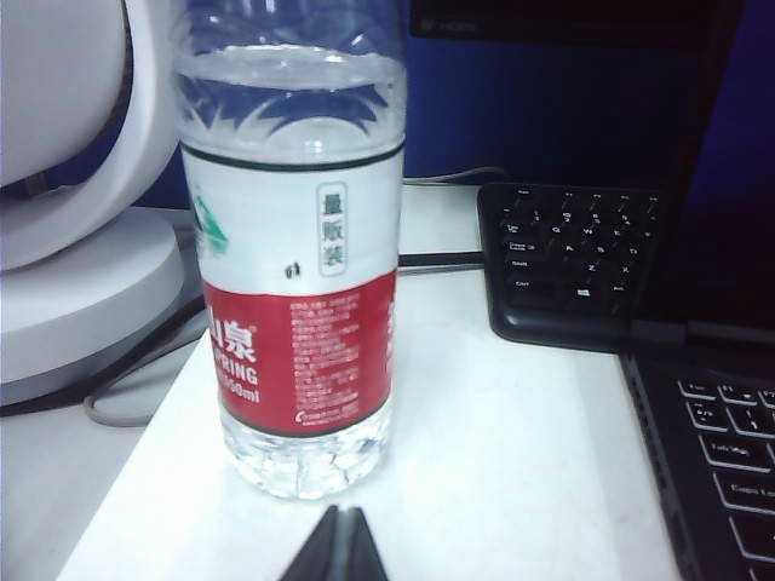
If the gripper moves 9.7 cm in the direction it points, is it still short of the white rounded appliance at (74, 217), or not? Yes
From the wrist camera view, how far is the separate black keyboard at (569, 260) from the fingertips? About 24.9 cm
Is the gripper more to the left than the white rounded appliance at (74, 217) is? No
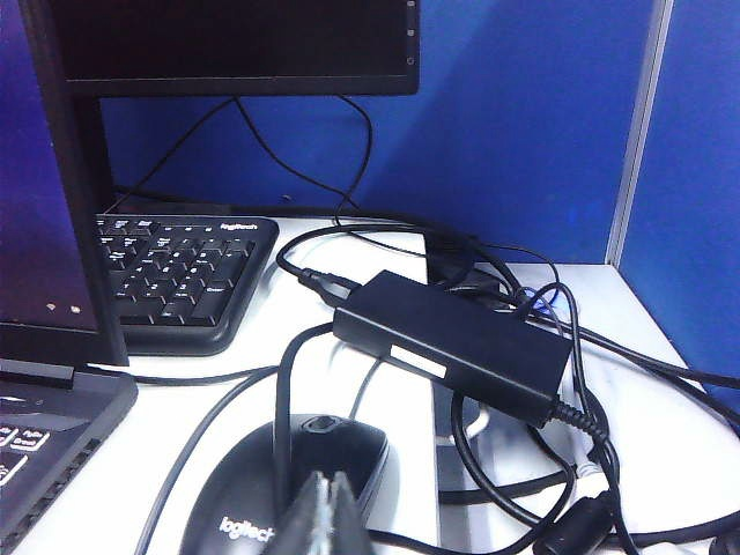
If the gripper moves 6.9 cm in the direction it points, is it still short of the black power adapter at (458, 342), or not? Yes
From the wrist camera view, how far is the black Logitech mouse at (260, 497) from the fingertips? About 10.1 cm
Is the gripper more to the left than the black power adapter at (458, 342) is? Yes
